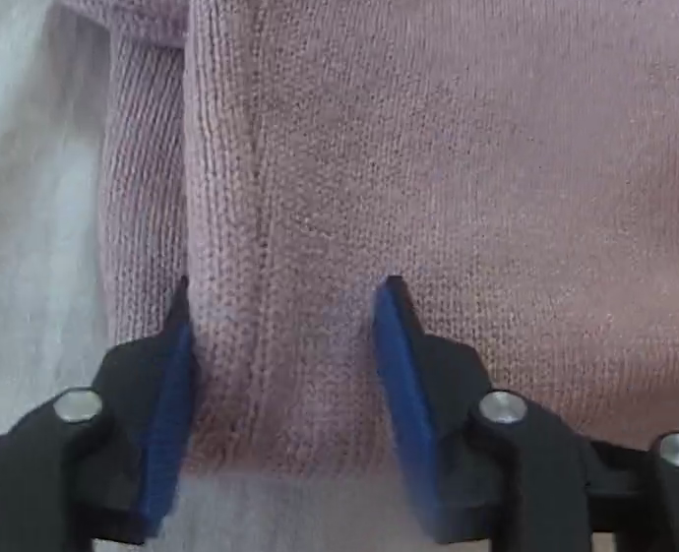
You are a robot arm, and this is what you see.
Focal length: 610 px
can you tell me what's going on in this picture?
a gripper with two black and blue fingers is reaching over the edge of a folded pink knit garment lying on a pale cloth surface.
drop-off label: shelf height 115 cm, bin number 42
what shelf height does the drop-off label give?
the label gives a shelf height of 115 cm.
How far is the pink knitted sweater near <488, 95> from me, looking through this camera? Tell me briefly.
The distance between the lens and the pink knitted sweater near <488, 95> is 5.9 inches.
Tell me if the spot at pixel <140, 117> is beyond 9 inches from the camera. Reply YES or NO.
NO.
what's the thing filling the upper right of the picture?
a pink knitted garment
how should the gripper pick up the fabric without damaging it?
close gently on a folded edge and lift slowly so the knit doesn't snag or stretch.
